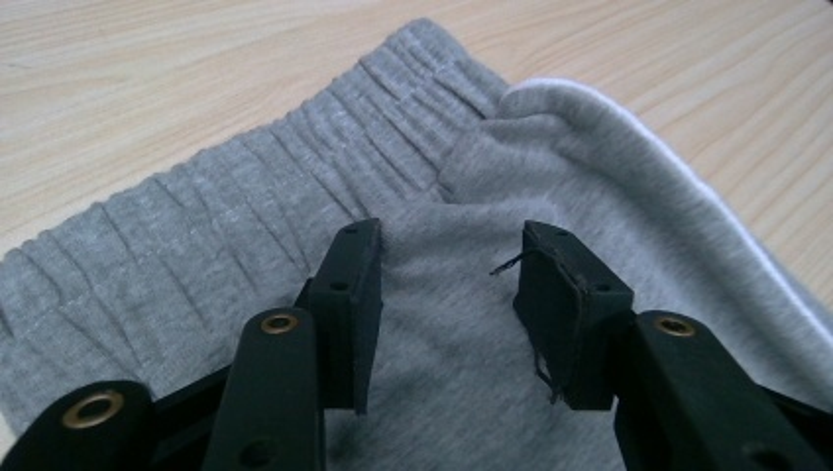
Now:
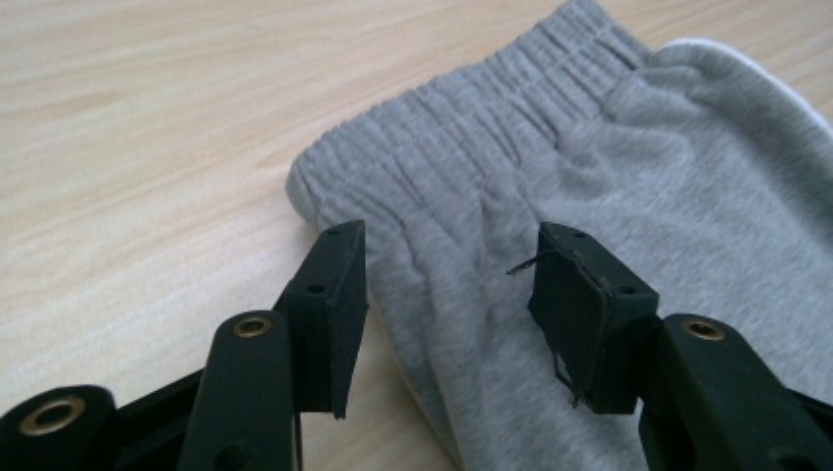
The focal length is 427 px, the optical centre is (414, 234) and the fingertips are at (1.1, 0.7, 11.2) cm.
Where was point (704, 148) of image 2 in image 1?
[581, 217]
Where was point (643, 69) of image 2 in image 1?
[490, 120]
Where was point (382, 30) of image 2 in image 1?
[200, 62]
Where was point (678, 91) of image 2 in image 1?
[539, 144]
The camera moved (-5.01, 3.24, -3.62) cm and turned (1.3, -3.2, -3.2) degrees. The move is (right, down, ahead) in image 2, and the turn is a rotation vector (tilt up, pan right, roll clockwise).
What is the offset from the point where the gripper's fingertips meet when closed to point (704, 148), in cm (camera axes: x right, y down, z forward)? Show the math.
In image 1: (581, 217)
Lens distortion: small
With the camera's turn undone = (581, 217) rotated by (-1.3, 3.2, 3.2) degrees = (609, 237)
Disparity in x = 609 − 704 = -95 px
Pixels from centre = 609 − 414 = 195 px
Depth = (focal length × move right − pixels from centre × move ahead) / disparity = (427 × (-5.01) − 195 × (-3.62)) / (-95) = (-2139.27 − (-705.9)) / (-95) = -1433.37 / (-95) = 15.1 cm
Right of the camera ≈ 10.4 cm
Down from the camera ≈ -3.1 cm
Offset = (right, down, depth) − fingertips = (10.4, -3.1, 15.1) − (1.1, 0.7, 11.2) = (9.3, -3.8, 3.9) cm
Would closing now pinch that exact spot? no
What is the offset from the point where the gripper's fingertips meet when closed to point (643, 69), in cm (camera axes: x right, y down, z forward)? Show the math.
In image 1: (490, 120)
Lens distortion: small
With the camera's turn undone = (490, 120) rotated by (-1.3, 3.2, 3.2) degrees = (520, 134)
Disparity in x = 520 − 643 = -123 px
Pixels from centre = 520 − 414 = 106 px
Depth = (focal length × move right − pixels from centre × move ahead) / disparity = (427 × (-5.01) − 106 × (-3.62)) / (-123) = (-2139.27 − (-383.72)) / (-123) = -1755.55 / (-123) = 14.3 cm
Right of the camera ≈ 7.8 cm
Down from the camera ≈ -5.6 cm
Offset = (right, down, depth) − fingertips = (7.8, -5.6, 14.3) − (1.1, 0.7, 11.2) = (6.7, -6.3, 3.1) cm
Would closing now pinch that exact spot? no
